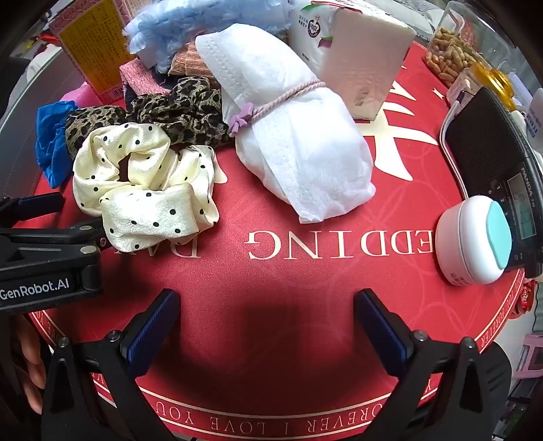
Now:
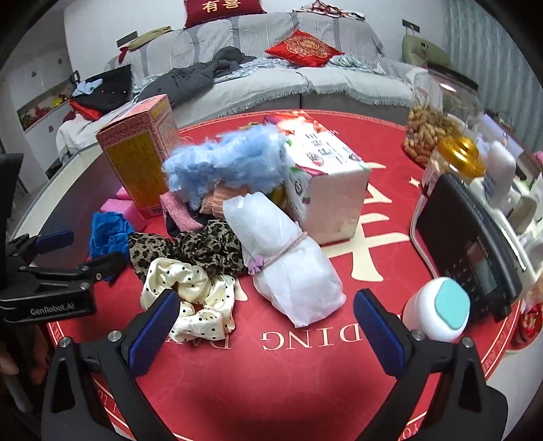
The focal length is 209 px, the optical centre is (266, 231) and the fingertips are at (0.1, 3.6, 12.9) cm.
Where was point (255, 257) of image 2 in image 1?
[241, 106]
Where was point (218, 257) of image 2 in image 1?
[188, 117]
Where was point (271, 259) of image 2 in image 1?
[267, 106]
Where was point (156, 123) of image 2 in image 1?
out of view
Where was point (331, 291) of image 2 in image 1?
[360, 171]
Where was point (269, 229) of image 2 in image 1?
[265, 59]
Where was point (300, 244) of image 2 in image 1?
[314, 91]
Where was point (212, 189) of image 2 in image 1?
[187, 43]
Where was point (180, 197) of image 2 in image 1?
[144, 62]
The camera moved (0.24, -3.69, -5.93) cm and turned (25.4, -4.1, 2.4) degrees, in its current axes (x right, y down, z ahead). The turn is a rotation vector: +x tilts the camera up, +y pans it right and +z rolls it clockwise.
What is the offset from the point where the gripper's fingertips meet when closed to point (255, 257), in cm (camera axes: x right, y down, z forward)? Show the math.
Match in image 1: (241, 106)
Lens distortion: too large to triangulate
Depth by eye ~ 16.2 cm
Right of the camera = (x - centre x) * depth / focal length = (255 - 266) * 16.2 / 209 = -0.9 cm
Down from the camera = (y - centre y) * depth / focal length = (257 - 231) * 16.2 / 209 = 2.0 cm
From the fingertips = (right, down, depth) - fingertips = (-0.9, 2.0, 16.2) - (0.1, 3.6, 12.9) = (-1.0, -1.6, 3.3) cm
If I closed now, would that point be between the fingertips? no
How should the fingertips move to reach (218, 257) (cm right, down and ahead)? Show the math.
Match in image 1: (188, 117)
Lens distortion: too large to triangulate
Depth by eye ~ 18.4 cm
Right of the camera = (x - centre x) * depth / focal length = (218 - 266) * 18.4 / 209 = -4.2 cm
Down from the camera = (y - centre y) * depth / focal length = (257 - 231) * 18.4 / 209 = 2.3 cm
From the fingertips = (right, down, depth) - fingertips = (-4.2, 2.3, 18.4) - (0.1, 3.6, 12.9) = (-4.3, -1.3, 5.5) cm
If I closed now, would that point be between the fingertips? no
